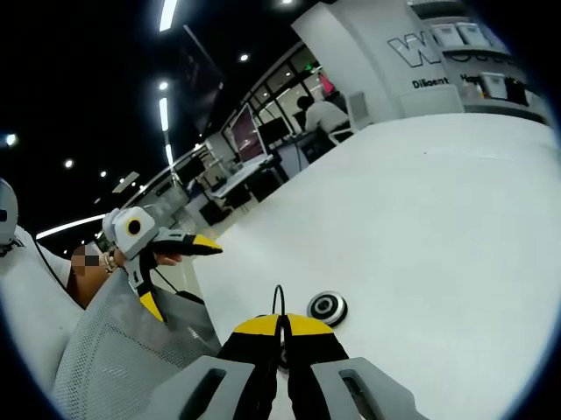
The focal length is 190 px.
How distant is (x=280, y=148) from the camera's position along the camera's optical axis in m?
2.049

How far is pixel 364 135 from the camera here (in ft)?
2.581

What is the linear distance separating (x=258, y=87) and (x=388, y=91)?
3241 millimetres

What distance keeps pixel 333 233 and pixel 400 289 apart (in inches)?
6.29

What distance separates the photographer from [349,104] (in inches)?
54.68

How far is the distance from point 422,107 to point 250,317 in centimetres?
126.7

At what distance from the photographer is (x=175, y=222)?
175.22 inches

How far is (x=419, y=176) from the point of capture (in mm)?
297

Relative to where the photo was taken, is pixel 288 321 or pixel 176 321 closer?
pixel 288 321

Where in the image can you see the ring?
(279, 302)

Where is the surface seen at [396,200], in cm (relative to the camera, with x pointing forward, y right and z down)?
(28.3, 20.1, -3.8)

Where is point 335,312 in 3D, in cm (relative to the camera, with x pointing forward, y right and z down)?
(16.5, 5.2, 9.1)

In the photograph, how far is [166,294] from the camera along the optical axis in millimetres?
277

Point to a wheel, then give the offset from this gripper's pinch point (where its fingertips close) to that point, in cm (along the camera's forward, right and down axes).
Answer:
(326, 306), offset (5.2, 4.2, 2.7)

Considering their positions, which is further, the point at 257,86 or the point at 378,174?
the point at 257,86

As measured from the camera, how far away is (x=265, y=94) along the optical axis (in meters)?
3.641

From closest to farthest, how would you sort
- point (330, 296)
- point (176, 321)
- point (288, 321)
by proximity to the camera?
point (288, 321)
point (330, 296)
point (176, 321)

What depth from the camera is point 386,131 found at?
0.668 m

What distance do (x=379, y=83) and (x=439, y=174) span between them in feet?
6.589
